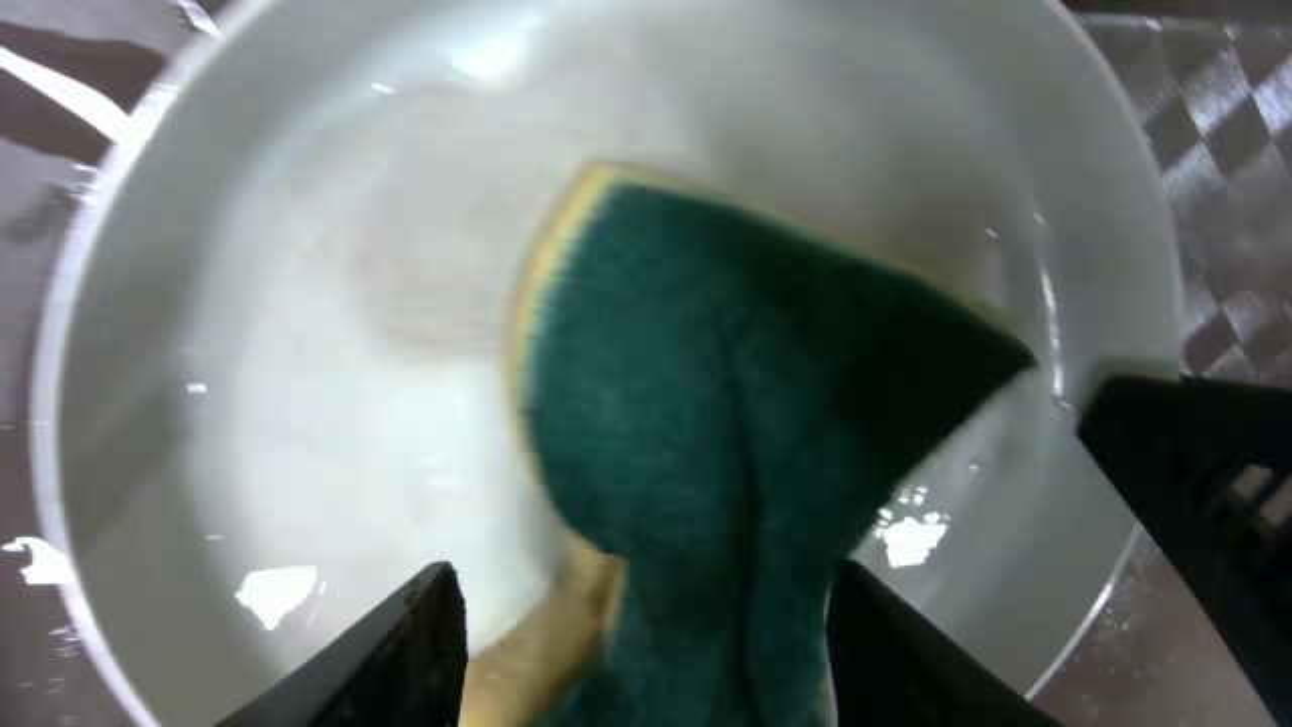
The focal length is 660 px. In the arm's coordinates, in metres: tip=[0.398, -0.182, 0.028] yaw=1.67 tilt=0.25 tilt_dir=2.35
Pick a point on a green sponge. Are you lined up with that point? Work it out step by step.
Green sponge: at (751, 370)
Going straight down, the gripper lands at: (611, 501)
Error right in the image ≈ 0.026 m
Error up in the image ≈ 0.023 m
Image right, in the arm's axes = (cos(yaw), sin(yaw)) = (cos(1.67), sin(1.67)) = (-0.099, 0.995)
Image up, in the arm's axes = (-sin(yaw), cos(yaw)) = (-0.995, -0.099)
Move = error right × image right + error up × image up = 0.026 × (-0.099, 0.995) + 0.023 × (-0.995, -0.099) = (-0.025, 0.024) m
Goal = tip + move = (0.398, -0.182) + (-0.025, 0.024) = (0.373, -0.158) m
Distance to move = √((-0.025)² + 0.024²) = 0.035 m
Lined up (within 0.02 m)? 0.035 ≥ 0.02, so no
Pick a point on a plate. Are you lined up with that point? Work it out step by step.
Plate: at (275, 445)
Going straight down, the gripper lands at: (611, 501)
Error right in the image ≈ -0.058 m
Error up in the image ≈ 0.014 m
Image right, in the arm's axes = (cos(yaw), sin(yaw)) = (cos(1.67), sin(1.67)) = (-0.099, 0.995)
Image up, in the arm's axes = (-sin(yaw), cos(yaw)) = (-0.995, -0.099)
Move = error right × image right + error up × image up = -0.058 × (-0.099, 0.995) + 0.014 × (-0.995, -0.099) = (-0.008, -0.059) m
Goal = tip + move = (0.398, -0.182) + (-0.008, -0.059) = (0.390, -0.241) m
Distance to move = √((-0.008)² + (-0.059)²) = 0.060 m
Lined up (within 0.02 m)? 0.060 ≥ 0.02, so no
